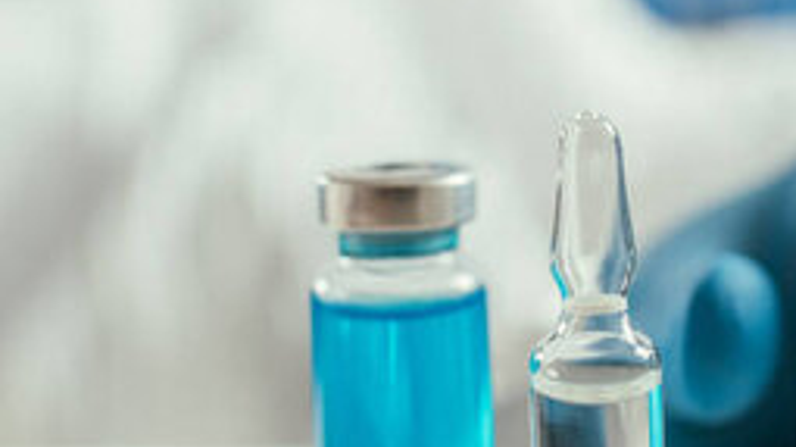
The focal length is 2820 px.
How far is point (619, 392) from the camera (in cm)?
36.9
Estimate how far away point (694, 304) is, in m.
0.430
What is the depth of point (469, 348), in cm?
39.7
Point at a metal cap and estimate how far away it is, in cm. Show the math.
Pixel: (398, 198)
Opposite edges: (319, 198), (476, 195)
Span in pixels = √((476 - 319)² + (198 - 195)²) = 157 px
Actual span ≈ 2.1 cm
Distance from the camera = focal length · actual span / span in pixels = 2820 · 2.1 / 157 = 37.7 cm
